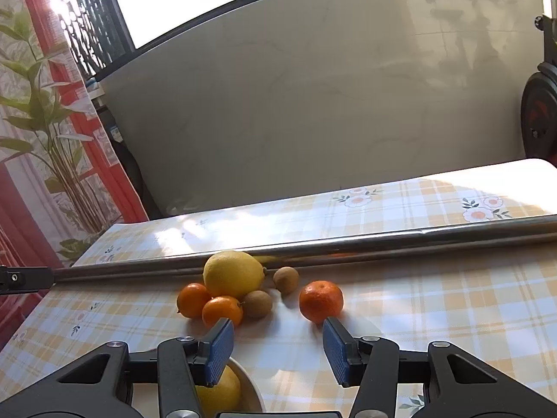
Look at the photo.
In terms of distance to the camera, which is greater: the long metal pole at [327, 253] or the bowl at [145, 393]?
long metal pole
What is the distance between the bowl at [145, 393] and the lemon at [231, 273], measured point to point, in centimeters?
14.2
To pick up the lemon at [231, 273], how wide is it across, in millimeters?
62
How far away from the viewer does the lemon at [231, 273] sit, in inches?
12.4
